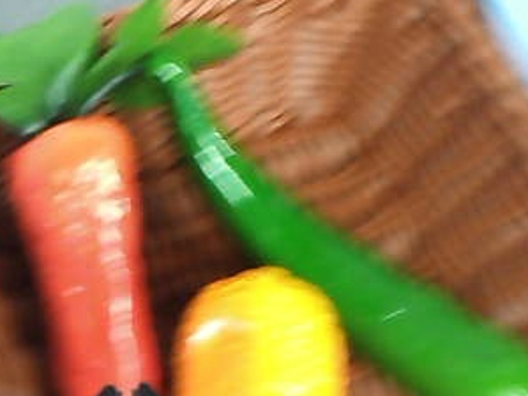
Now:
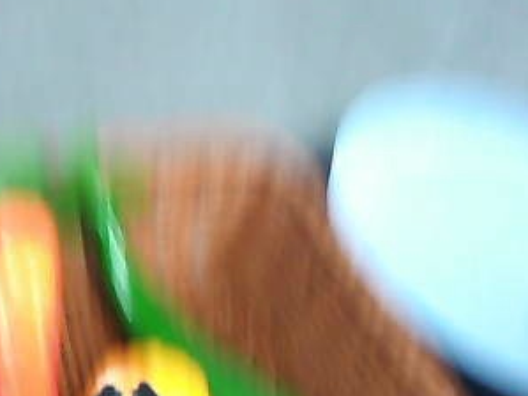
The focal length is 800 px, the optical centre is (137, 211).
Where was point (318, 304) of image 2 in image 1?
[468, 176]
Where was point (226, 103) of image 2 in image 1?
out of view
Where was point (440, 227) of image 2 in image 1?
out of view
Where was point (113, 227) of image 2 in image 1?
[197, 124]
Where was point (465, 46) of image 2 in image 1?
out of view
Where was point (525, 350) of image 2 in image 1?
out of view
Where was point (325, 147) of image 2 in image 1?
out of view
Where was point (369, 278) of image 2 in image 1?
out of view
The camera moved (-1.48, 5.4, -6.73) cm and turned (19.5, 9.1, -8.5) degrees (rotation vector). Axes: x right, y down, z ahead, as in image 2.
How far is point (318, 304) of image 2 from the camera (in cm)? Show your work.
Match in image 1: (468, 176)
Lens distortion: small
Without the rotation = (468, 176) rotated by (-19.5, -9.1, 8.5) degrees = (321, 491)
Disparity in y = 491 − 304 = 187 px
Pixels from centre = 491 − 211 = 280 px
Depth = (focal length × move down − pixels from centre × move ahead) / disparity = (800 × 5.4 − 280 × (-6.73)) / 187 = (4320 − (-1884.4)) / 187 = 6204.4 / 187 = 33.2 cm
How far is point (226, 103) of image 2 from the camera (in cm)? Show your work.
Match in image 1: out of view, so can't triangulate
Depth ≈ 48.2 cm
